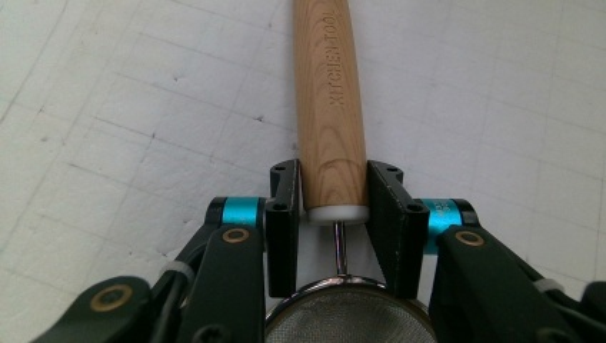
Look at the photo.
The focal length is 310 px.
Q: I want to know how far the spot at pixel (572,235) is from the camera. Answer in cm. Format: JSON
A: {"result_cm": 11.3}
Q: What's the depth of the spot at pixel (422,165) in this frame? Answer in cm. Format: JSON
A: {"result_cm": 11.7}
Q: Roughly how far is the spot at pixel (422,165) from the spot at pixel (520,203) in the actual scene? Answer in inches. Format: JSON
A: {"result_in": 1.5}
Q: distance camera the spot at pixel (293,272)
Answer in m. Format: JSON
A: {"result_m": 0.077}
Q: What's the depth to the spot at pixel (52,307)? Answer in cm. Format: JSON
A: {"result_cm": 10.1}
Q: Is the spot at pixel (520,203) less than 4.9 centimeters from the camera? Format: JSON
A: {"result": false}
